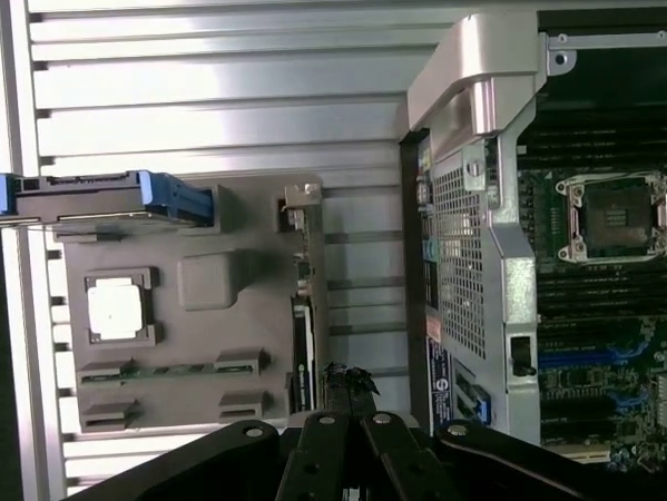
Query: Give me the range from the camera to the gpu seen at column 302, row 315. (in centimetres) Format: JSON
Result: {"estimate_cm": 29.8}
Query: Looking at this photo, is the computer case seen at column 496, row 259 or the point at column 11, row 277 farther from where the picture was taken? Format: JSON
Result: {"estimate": "point at column 11, row 277"}
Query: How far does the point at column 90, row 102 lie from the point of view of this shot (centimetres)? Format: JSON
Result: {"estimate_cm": 36.9}
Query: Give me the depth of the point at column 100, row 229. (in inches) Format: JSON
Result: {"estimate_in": 11.7}
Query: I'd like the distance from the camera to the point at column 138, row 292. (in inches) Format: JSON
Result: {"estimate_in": 13.8}
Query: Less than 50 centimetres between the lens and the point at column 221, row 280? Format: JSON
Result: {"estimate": true}
